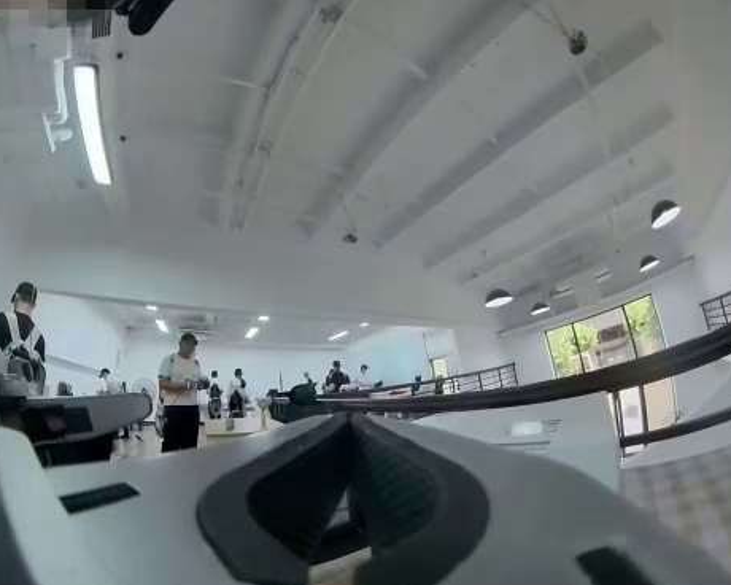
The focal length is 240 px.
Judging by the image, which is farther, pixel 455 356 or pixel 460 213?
pixel 455 356

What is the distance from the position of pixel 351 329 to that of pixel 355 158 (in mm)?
3723

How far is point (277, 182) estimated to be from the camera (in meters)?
2.872

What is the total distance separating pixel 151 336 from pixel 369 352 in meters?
5.632

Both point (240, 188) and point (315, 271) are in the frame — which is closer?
point (240, 188)

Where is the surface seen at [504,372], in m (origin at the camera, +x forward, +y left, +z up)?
(5.875, -3.788, -2.152)

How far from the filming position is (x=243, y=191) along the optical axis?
264.0 centimetres

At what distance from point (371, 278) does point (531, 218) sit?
3359 millimetres

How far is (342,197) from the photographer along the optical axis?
3200mm

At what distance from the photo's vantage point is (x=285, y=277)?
363.4 cm

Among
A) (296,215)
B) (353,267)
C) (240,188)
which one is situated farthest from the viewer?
(353,267)

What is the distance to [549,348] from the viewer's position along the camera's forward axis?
17.529 ft

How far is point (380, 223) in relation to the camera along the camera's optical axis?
420.4 cm

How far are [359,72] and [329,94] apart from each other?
0.367 metres

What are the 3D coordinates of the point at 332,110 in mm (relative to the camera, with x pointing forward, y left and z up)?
(2140, 313, 1905)

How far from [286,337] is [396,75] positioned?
5257 mm

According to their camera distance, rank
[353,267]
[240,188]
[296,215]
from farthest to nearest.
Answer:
[353,267], [296,215], [240,188]

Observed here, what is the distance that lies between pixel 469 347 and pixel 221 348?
5.927 meters

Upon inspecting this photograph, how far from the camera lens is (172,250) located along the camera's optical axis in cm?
274.0

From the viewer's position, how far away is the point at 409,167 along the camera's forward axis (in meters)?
3.105

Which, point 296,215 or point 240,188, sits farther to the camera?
point 296,215

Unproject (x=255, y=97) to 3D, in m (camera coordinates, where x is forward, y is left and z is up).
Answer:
(1.636, 0.940, 1.725)

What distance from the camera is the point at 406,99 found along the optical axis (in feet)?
6.996
